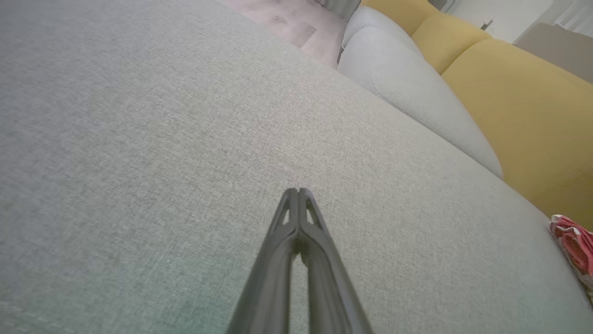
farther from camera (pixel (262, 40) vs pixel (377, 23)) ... Pixel (377, 23)
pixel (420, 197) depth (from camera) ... 24.5 centimetres
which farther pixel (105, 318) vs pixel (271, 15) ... Pixel (271, 15)
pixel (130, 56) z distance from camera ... 18.8 centimetres
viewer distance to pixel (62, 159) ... 12.3 centimetres
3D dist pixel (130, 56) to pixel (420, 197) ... 31.1 centimetres
